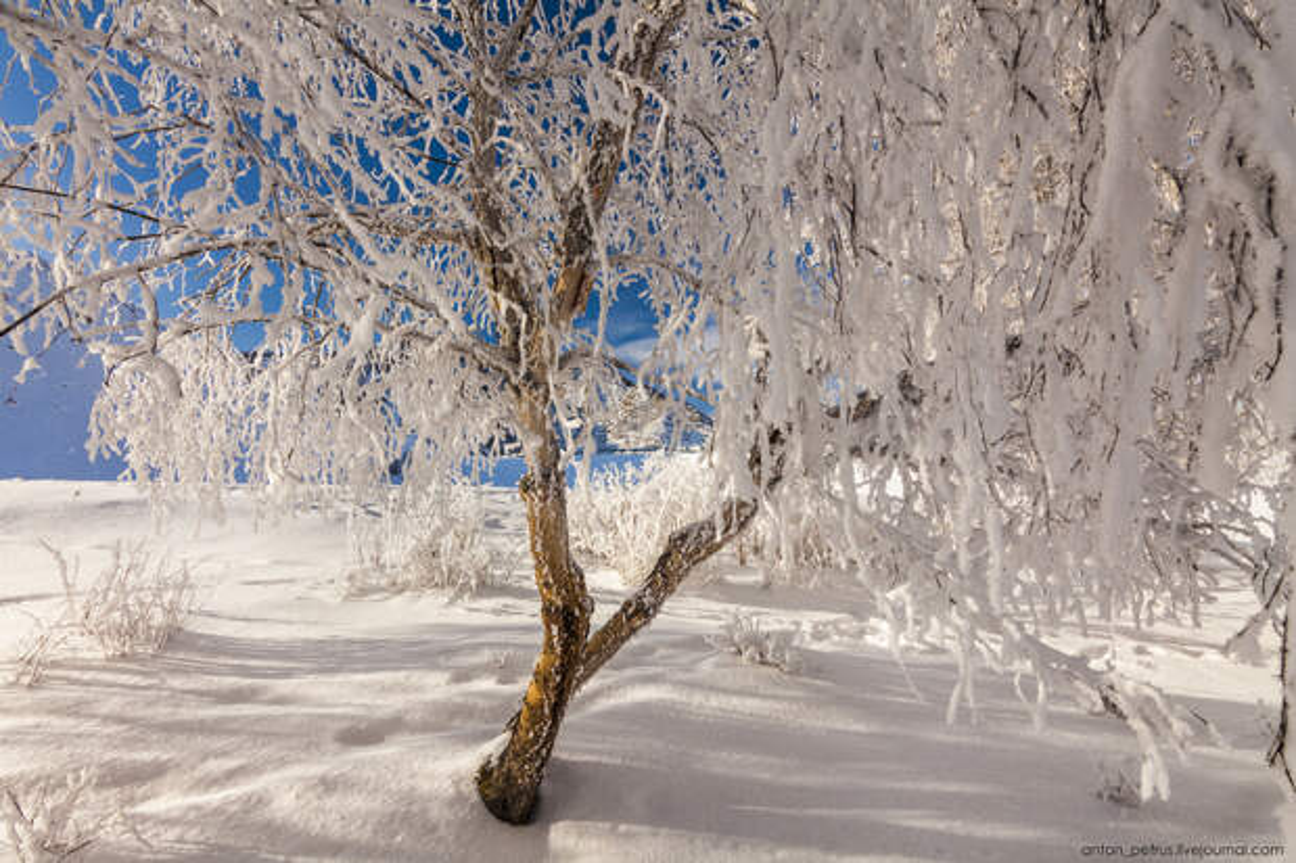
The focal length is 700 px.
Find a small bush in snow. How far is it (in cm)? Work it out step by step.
Position in the image: (109, 609)
Opposite edges: (17, 652), (189, 571)
Span in the image = √((189 - 17)² + (652 - 571)²) = 190 px
True span ≈ 120.7 cm
Distance = focal length · true span / span in the image = 700 · 120.7 / 190 = 444.7 cm
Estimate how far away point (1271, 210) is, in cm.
149.3
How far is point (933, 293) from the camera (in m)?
1.841
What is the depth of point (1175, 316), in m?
1.607
